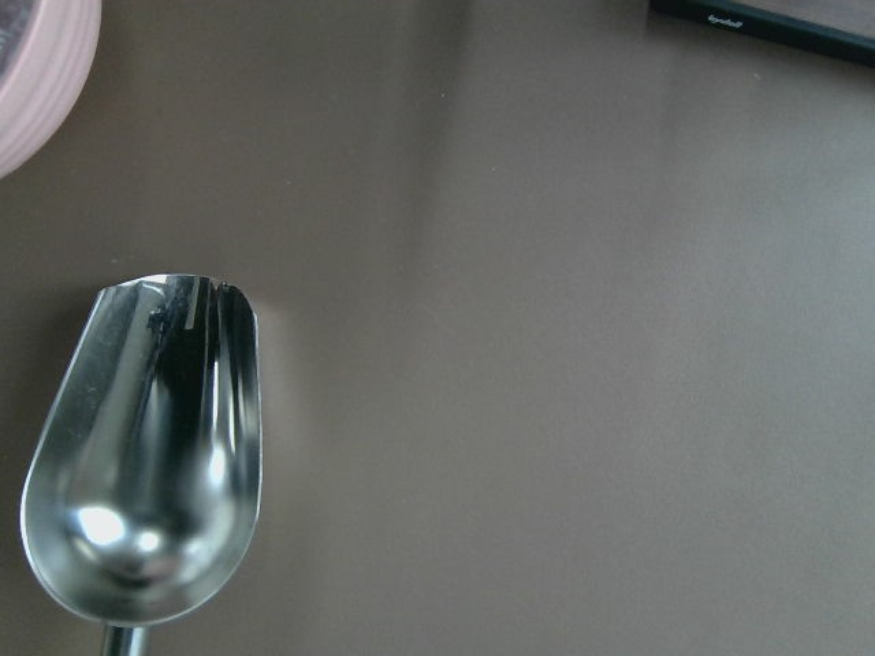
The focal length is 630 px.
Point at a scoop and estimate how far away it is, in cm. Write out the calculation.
Position in the image: (141, 498)
Edge pixels: (101, 621), (214, 281)
Size in pixels = √((214 - 101)² + (621 - 281)²) = 358 px
True size ≈ 14.7 cm
Distance from the camera = focal length × true size / size in pixels = 630 × 14.7 / 358 = 25.9 cm
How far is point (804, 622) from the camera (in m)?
0.311
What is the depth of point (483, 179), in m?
0.297
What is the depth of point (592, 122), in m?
0.297
